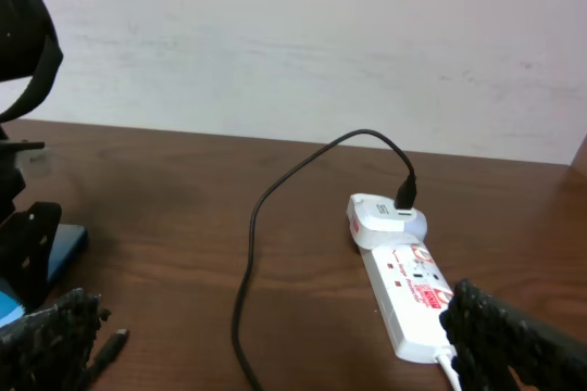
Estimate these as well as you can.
the white adapter located at (x=387, y=228) width across - 6 cm
